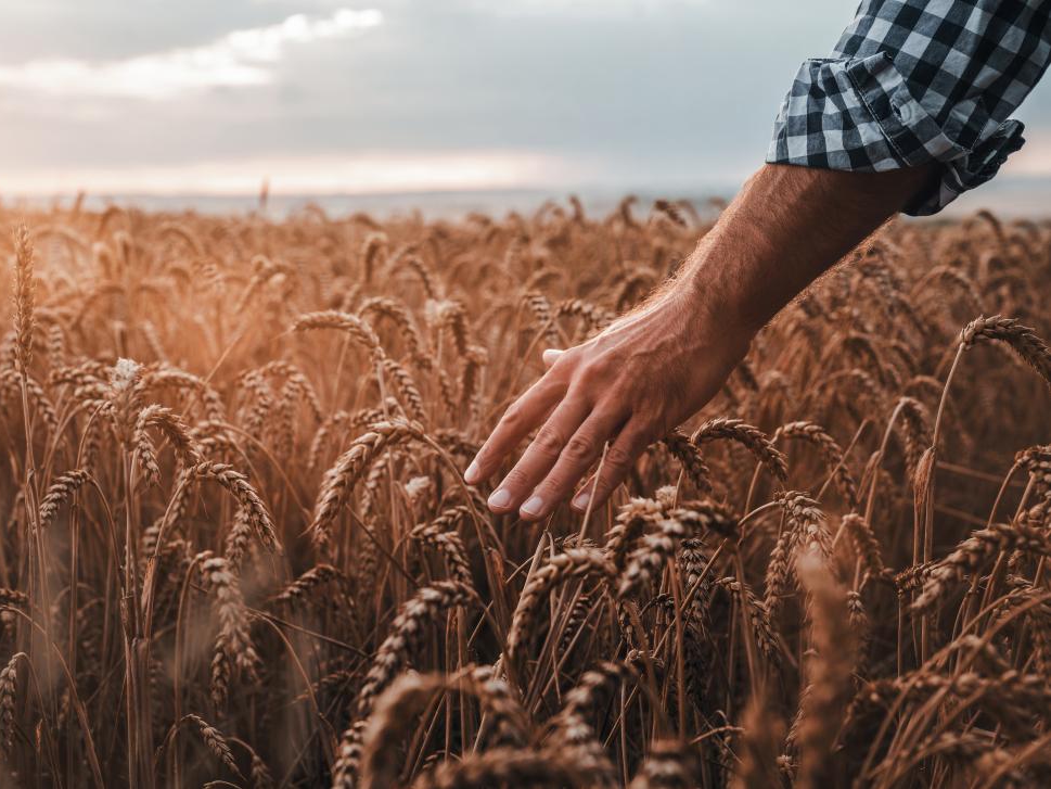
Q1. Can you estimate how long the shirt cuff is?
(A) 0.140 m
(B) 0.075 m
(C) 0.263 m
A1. (A)

